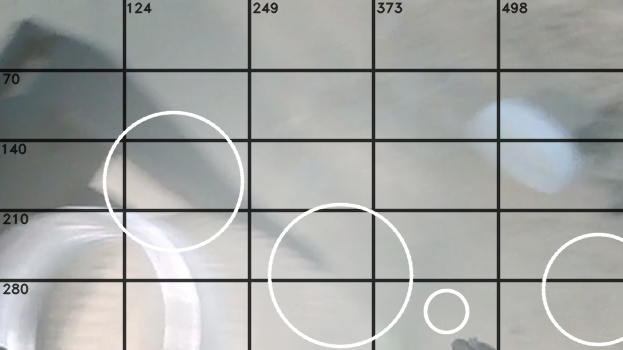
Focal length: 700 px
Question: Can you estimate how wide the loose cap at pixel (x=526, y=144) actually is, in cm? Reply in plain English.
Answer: I'd put it at 3.0 cm.

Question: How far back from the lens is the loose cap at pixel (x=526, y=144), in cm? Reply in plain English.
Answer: The camera is 28.3 cm from the loose cap at pixel (x=526, y=144).

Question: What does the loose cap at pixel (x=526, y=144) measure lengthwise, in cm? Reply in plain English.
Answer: Maybe 4.5 cm.

